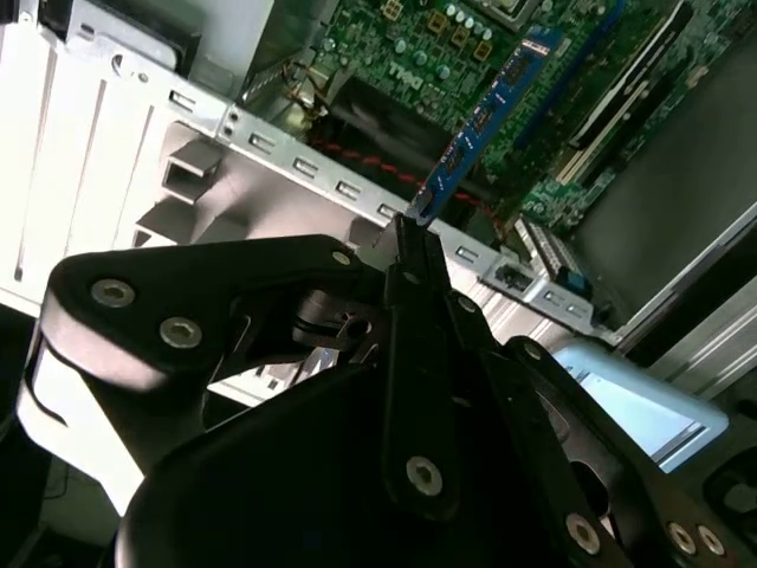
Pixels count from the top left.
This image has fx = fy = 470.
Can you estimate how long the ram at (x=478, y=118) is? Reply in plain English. I'd say 7.8 centimetres.
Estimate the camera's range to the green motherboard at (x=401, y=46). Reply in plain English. 32.0 centimetres.
